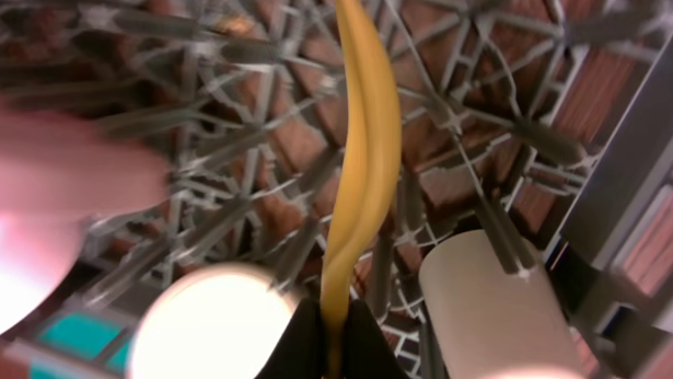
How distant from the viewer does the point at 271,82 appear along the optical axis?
0.227 m

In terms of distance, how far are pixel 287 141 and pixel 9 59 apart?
20.0 cm

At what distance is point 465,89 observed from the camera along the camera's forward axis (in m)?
0.209

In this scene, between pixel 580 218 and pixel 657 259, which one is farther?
pixel 657 259

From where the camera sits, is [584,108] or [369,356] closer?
[369,356]

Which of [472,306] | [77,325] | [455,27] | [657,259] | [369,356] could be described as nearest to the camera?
[369,356]

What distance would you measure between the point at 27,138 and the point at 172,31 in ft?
0.337

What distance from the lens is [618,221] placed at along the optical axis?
0.179 metres

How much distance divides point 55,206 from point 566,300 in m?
0.264

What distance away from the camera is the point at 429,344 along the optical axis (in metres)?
0.250

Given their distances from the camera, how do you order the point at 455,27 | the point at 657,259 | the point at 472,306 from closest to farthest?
the point at 472,306 → the point at 455,27 → the point at 657,259

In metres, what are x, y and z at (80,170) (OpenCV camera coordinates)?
(-0.114, -0.008, 0.156)

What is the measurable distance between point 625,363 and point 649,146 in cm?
10.4

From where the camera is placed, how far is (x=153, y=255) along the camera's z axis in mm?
256

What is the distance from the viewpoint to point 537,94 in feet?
0.664

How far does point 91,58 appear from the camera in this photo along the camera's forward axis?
0.235m

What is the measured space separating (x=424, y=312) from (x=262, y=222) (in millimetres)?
137

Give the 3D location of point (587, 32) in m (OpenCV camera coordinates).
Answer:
(0.120, -0.075, 0.170)

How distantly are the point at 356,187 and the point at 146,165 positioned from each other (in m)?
0.138

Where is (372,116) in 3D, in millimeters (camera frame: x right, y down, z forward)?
(9, -17, 85)

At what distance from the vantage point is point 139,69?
23.0cm

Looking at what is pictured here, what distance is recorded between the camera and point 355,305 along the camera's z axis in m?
0.088
